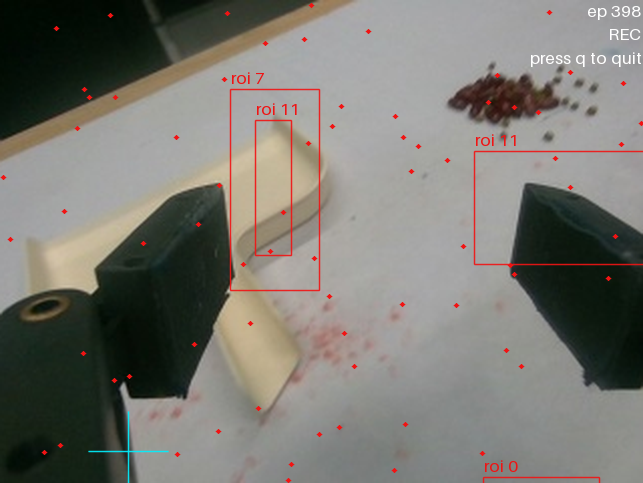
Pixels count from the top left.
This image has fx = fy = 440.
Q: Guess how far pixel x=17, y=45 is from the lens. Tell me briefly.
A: 146.1 cm, roughly.
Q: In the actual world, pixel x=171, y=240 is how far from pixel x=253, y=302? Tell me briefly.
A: Close to 13.9 cm.
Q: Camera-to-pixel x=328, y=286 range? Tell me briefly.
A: 21.3 cm, roughly.
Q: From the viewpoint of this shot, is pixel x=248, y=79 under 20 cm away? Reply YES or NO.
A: NO
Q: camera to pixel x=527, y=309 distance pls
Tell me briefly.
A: Estimated at 18.1 cm.
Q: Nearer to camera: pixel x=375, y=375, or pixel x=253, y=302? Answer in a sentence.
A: That's pixel x=375, y=375.
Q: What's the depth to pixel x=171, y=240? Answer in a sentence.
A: That's 8.1 cm.
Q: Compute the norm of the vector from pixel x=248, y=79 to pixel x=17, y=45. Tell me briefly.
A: roughly 149.5 cm
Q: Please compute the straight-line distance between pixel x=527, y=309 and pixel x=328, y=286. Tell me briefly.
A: ~9.1 cm
